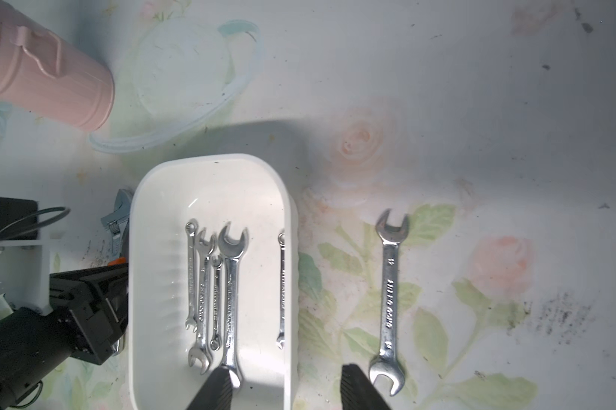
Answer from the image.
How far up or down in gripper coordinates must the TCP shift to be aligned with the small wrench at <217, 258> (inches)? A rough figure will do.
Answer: Move 3 inches down.
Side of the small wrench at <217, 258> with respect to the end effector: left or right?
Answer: Hmm, left.
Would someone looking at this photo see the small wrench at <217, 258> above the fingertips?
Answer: Yes.
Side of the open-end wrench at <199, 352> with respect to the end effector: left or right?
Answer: Hmm, left.
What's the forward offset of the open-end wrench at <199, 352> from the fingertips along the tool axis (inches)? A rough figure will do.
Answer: Approximately 5 inches.
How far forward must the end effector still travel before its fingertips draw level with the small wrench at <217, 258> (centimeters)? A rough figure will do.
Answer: Around 18 centimeters forward.
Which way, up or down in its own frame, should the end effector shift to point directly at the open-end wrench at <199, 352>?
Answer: Shift down.
